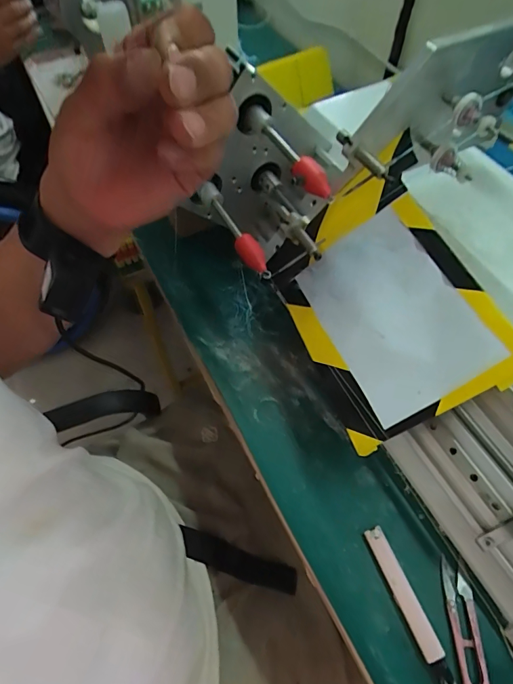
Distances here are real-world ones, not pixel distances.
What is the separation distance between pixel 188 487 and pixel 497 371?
0.380 metres

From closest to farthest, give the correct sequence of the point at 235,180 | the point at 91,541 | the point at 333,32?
the point at 91,541 < the point at 235,180 < the point at 333,32

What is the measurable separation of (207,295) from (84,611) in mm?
359

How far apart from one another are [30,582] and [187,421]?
35.4 centimetres

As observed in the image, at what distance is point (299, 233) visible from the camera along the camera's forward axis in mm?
374

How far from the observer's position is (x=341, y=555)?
357mm

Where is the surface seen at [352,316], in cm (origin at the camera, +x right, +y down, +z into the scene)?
(8.6, -2.2, 36.9)

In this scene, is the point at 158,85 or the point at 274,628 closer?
the point at 158,85

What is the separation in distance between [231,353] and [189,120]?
29.3 cm

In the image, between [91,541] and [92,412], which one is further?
[92,412]

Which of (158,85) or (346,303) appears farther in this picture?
(346,303)

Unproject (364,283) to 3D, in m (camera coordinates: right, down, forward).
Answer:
(0.097, -0.052, 0.373)

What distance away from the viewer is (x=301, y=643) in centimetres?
44.3

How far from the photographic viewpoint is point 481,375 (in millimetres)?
301

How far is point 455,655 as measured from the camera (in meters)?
0.311

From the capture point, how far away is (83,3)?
90.5cm

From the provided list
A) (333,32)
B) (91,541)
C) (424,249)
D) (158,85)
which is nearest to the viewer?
(158,85)

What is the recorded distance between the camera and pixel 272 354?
46.8cm

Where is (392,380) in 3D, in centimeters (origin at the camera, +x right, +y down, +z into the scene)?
(11.2, 3.2, 33.5)

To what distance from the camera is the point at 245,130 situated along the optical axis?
40.5 cm

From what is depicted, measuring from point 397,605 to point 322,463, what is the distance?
13.3cm

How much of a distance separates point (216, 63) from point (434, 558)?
40.1cm

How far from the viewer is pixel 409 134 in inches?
13.90
